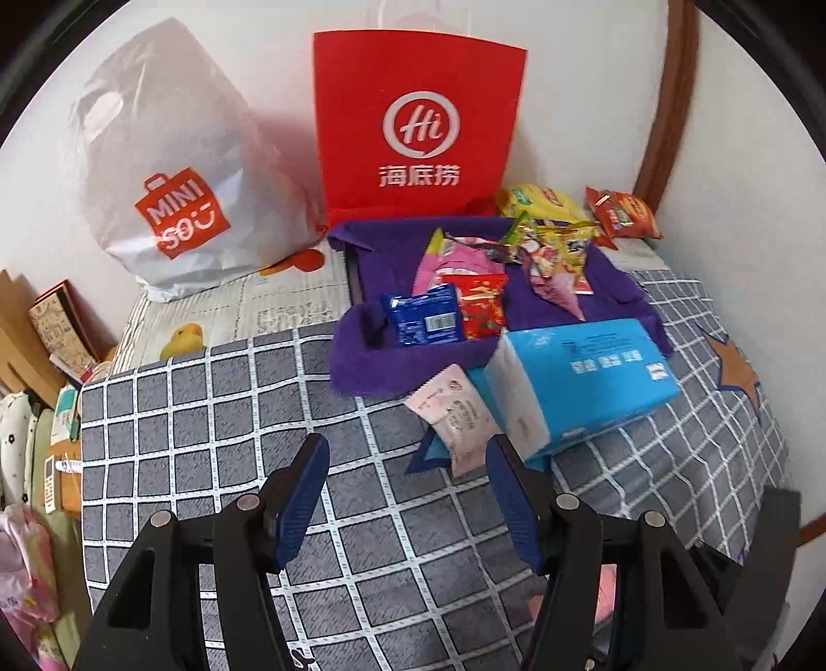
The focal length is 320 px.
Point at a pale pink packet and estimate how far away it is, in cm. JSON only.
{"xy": [455, 418], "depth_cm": 21.6}
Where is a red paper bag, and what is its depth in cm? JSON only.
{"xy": [418, 124], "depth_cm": 27.6}
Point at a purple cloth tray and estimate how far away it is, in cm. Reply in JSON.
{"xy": [362, 356], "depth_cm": 22.7}
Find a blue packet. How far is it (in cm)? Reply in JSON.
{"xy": [424, 320], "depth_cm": 24.7}
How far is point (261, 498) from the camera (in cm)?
7.3
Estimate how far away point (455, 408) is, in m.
0.220
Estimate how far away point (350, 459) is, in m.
0.215
